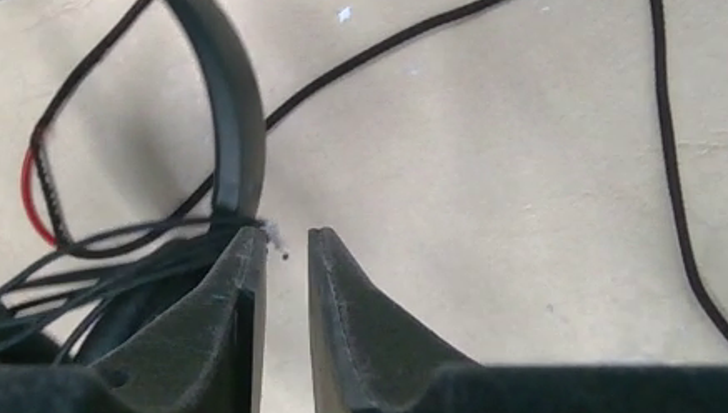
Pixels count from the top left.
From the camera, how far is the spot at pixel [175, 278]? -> 19.5 cm
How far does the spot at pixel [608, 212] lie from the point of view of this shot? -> 30.9 cm
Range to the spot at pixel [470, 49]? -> 30.2 cm
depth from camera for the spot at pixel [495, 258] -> 32.0 cm
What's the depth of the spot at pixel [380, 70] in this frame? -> 31.0 cm
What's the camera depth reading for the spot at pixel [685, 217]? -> 30.2 cm
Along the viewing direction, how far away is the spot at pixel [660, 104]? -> 29.4 cm
